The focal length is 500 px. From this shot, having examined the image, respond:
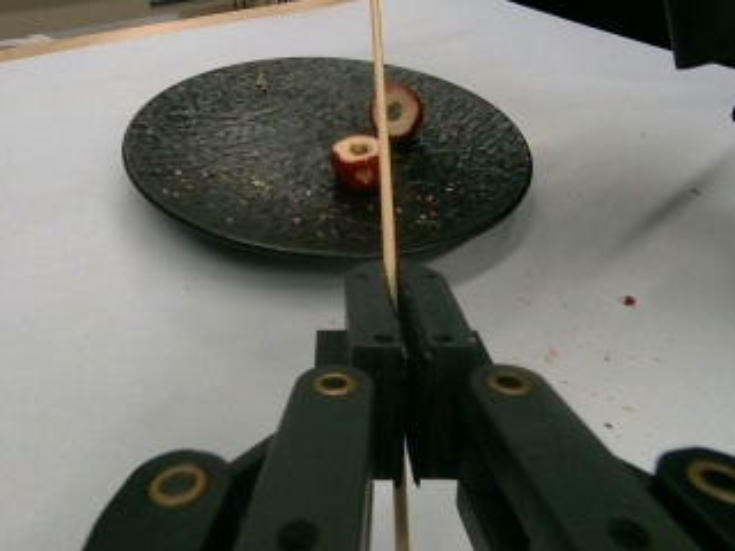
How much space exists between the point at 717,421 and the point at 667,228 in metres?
0.118

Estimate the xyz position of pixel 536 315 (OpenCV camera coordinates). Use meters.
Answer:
(0.069, 0.016, 0.208)

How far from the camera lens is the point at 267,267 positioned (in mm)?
213

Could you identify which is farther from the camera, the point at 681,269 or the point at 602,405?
the point at 681,269

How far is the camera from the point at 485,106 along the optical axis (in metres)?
0.302

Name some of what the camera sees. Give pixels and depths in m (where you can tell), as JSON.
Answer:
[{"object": "skewer", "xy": [380, 138]}, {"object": "black plate", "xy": [230, 173], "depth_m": 0.244}]

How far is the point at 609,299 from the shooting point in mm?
219

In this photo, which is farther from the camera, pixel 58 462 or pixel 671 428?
pixel 671 428

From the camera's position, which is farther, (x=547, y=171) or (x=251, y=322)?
(x=547, y=171)

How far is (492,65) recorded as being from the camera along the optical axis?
0.424 meters

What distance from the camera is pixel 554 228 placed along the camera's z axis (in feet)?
0.837

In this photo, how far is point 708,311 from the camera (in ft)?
0.718

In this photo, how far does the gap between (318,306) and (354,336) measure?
119 mm

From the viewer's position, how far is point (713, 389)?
187mm

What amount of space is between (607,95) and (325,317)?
0.322 m

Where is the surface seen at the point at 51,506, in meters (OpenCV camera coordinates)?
(-0.088, 0.064, 0.133)

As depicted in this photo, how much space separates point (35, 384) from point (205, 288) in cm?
6.8

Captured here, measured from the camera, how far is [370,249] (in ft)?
0.642
